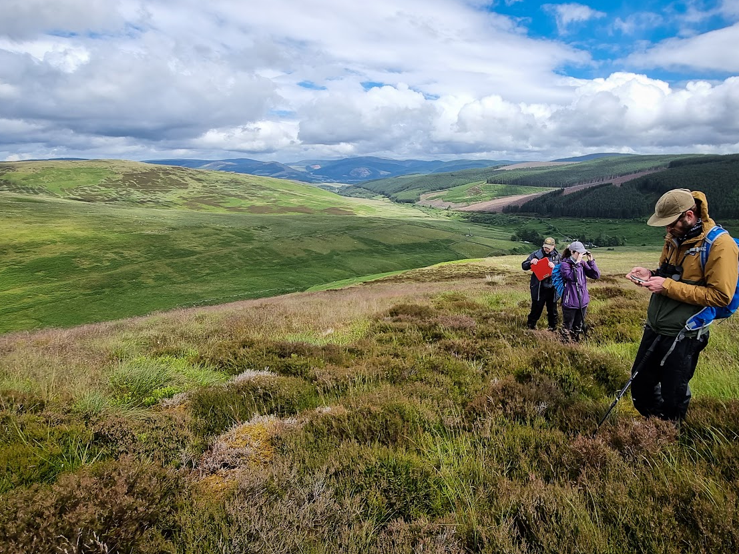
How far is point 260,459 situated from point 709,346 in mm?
8638

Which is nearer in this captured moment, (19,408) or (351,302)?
(19,408)

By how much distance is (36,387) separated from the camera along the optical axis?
5664 millimetres

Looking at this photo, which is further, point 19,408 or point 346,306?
point 346,306

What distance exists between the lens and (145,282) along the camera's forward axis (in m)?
60.3

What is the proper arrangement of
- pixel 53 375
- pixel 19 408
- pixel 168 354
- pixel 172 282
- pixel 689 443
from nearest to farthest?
pixel 689 443 < pixel 19 408 < pixel 53 375 < pixel 168 354 < pixel 172 282

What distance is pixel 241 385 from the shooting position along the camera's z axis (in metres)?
5.97

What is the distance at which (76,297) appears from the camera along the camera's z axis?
5140 centimetres

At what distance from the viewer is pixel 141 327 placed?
1396cm

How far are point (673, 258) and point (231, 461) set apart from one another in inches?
219

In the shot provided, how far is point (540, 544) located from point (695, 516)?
121 centimetres

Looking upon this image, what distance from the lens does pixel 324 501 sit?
11.4 feet

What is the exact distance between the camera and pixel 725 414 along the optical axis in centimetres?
442

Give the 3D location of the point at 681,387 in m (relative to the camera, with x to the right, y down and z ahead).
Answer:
(3.46, 1.23, 4.55)

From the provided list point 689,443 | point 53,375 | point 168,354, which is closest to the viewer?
point 689,443

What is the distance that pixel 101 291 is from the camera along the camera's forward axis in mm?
54773

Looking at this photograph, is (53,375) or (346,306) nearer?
(53,375)

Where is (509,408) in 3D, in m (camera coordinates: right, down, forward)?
(1.76, 1.66, 5.10)

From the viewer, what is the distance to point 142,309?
158 feet

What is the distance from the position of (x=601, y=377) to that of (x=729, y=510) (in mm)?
3349

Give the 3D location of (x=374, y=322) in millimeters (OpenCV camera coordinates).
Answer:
(132, 1293, 11231)

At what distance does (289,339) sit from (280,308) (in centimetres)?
707

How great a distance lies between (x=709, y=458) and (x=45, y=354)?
34.8ft
